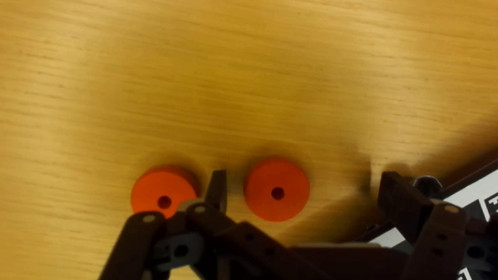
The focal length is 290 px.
- the orange disc at [277, 183] width (real) (millimeters): 35
